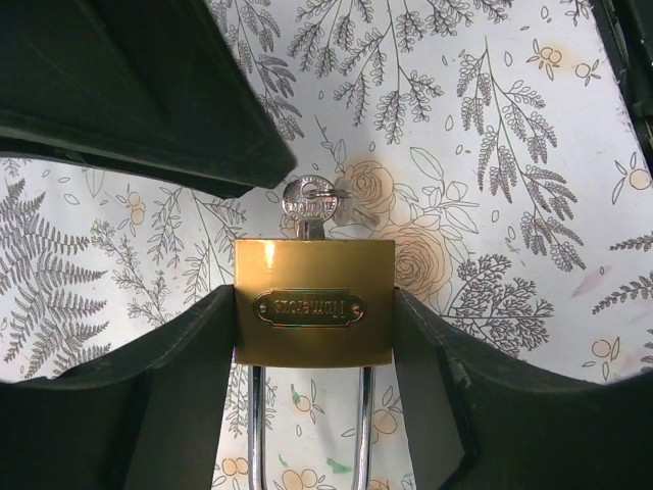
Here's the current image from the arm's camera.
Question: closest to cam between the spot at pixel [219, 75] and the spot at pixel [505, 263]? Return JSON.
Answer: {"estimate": "spot at pixel [219, 75]"}

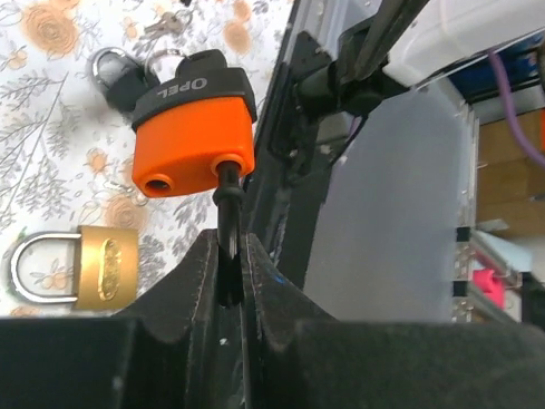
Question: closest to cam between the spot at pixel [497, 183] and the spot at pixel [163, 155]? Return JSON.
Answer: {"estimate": "spot at pixel [163, 155]"}

